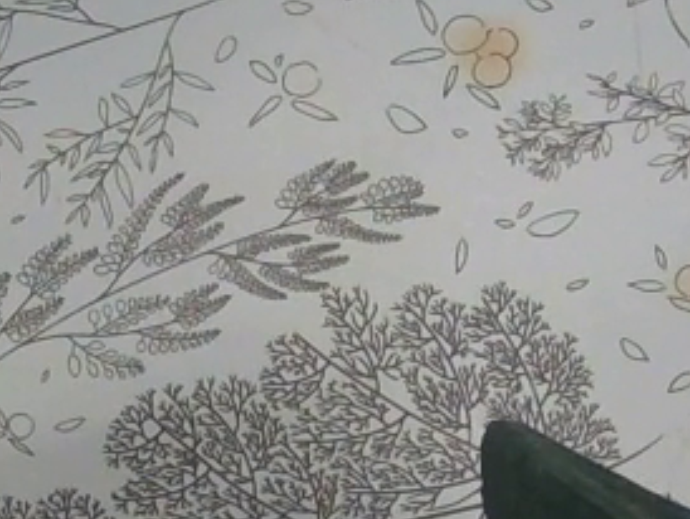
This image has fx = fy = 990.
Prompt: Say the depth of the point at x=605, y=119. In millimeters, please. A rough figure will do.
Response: 225

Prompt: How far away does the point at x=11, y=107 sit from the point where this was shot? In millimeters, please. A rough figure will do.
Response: 213

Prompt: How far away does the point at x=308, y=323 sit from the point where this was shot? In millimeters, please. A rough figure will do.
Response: 215

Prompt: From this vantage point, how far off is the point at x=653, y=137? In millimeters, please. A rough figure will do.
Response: 226

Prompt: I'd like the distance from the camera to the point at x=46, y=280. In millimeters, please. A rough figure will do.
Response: 210

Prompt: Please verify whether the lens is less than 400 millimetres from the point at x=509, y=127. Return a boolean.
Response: true

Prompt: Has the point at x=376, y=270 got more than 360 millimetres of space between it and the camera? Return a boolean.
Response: false

